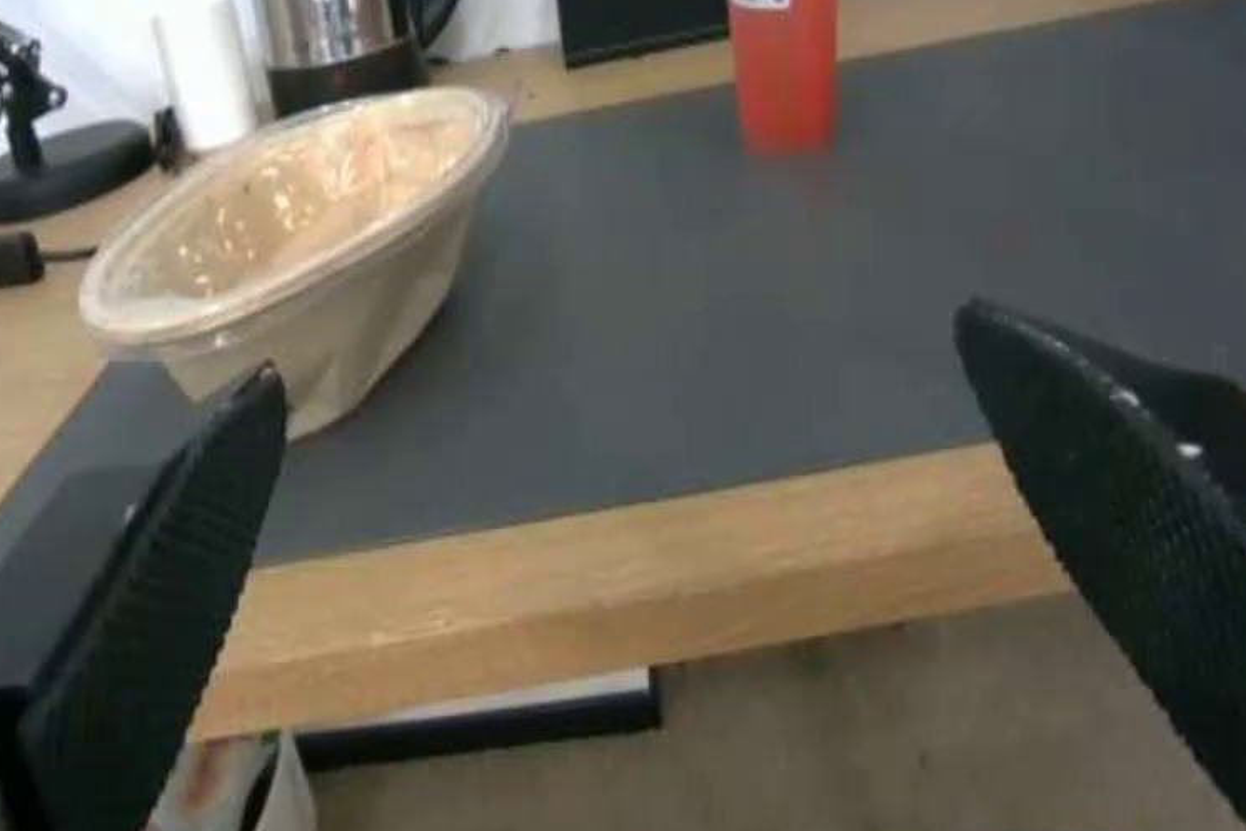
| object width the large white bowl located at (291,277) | 4.8 inches |
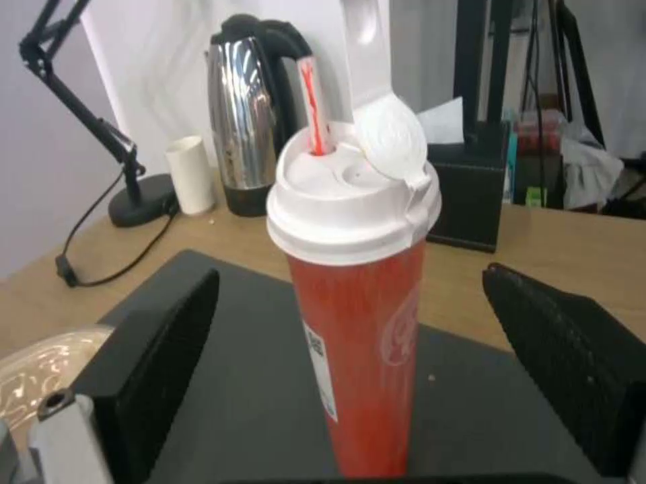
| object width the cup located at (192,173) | 2.7 inches |
